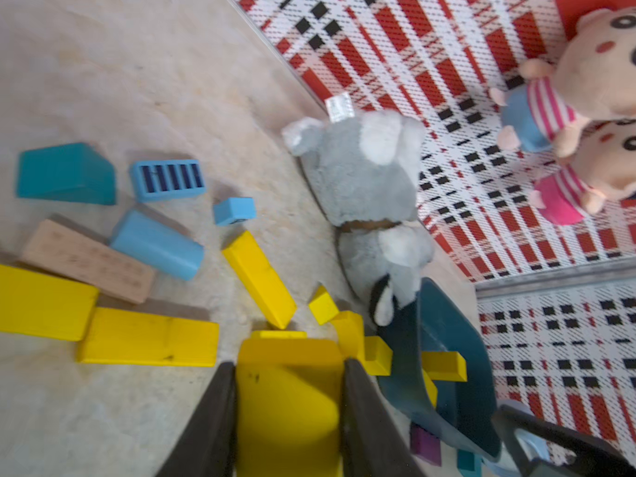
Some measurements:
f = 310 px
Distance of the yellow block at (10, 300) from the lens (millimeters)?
Looks like 167 mm.

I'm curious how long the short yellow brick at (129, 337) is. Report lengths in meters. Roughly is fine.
around 0.09 m

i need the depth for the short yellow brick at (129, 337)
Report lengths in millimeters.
About 201 mm.

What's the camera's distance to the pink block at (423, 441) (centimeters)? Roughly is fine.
Looks like 40 cm.

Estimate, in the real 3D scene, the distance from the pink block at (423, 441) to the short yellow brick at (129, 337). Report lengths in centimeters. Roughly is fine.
40 cm or so.

